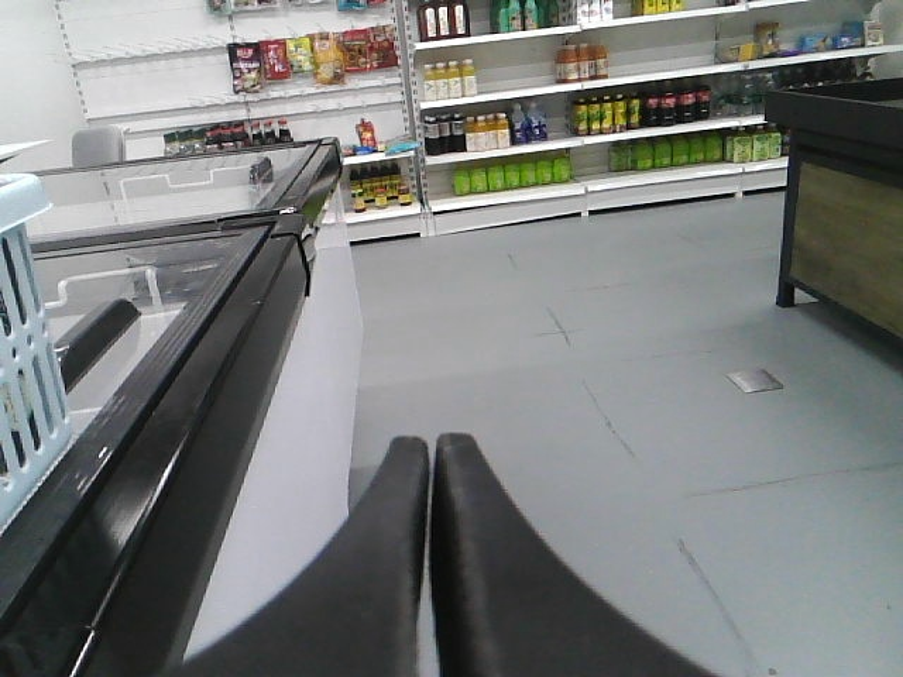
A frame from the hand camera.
the basket seen at <26, 339> offset from the jaw tips along pointing direction ... 0.236 m.
the freezer seen at <213, 353> fingertip range ... 0.441 m.
the basket seen at <26, 339> left-right relation to gripper ... Left.
